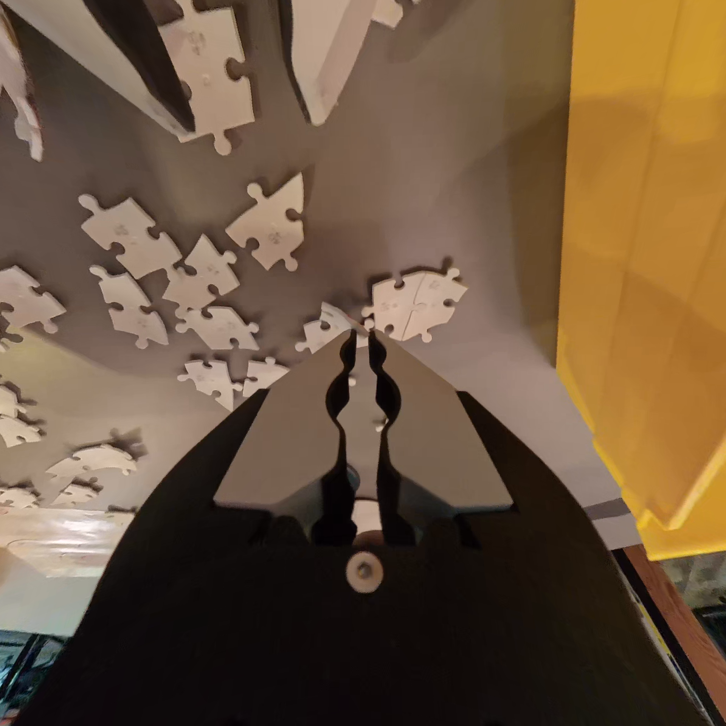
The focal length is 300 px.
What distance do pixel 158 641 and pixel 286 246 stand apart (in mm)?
132

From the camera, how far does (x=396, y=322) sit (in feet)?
0.543

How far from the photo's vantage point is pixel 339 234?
0.448ft

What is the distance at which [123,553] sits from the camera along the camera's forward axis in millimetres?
55

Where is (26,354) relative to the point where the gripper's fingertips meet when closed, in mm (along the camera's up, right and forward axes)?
(-10, -189, 18)

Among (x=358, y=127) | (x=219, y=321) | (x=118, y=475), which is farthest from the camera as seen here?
(x=118, y=475)

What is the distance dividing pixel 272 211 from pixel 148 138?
0.047m

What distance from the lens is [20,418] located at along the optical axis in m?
0.203

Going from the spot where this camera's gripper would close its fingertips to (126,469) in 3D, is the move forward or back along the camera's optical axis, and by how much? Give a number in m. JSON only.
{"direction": "forward", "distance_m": 0.090}

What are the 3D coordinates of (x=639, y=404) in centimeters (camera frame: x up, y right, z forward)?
(-1.5, 10.0, 11.0)

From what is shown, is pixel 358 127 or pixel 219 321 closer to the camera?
pixel 358 127

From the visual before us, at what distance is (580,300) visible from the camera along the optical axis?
136mm

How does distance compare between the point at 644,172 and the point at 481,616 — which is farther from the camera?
the point at 644,172

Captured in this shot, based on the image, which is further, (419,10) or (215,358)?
(215,358)

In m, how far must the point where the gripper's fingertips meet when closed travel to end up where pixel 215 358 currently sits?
0.092

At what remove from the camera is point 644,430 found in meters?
0.111

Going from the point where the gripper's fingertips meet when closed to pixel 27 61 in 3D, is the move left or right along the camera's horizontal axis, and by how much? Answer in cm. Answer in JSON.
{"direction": "left", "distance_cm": 10.7}

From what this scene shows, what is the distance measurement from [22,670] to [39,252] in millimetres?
4810

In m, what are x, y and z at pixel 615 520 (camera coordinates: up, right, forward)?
(-0.190, 0.305, 0.368)

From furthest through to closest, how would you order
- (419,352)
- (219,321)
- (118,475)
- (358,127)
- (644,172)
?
1. (118,475)
2. (419,352)
3. (219,321)
4. (358,127)
5. (644,172)

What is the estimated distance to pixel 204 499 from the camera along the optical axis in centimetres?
6.4

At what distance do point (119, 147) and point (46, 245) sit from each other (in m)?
0.060

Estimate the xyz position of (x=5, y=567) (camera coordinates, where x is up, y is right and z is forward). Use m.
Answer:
(-0.250, -0.436, 0.372)

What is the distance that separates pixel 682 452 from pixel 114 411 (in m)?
0.286

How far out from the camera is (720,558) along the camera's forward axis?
2.931 m

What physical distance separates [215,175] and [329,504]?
0.127 m

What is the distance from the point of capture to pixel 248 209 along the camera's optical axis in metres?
0.128
